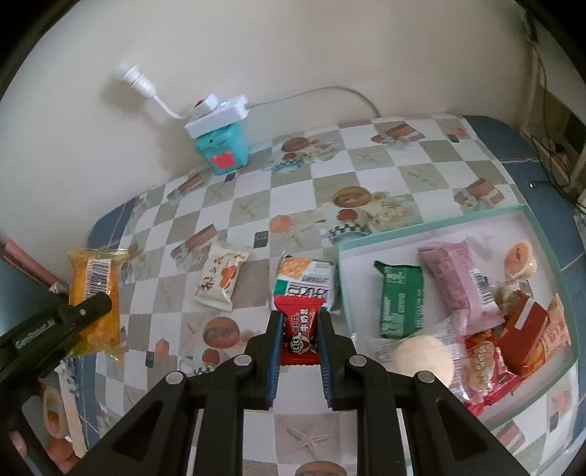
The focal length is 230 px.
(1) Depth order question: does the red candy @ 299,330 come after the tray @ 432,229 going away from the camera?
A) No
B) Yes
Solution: A)
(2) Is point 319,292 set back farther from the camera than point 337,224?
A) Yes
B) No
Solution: B)
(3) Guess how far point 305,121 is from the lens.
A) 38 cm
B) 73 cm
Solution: A)
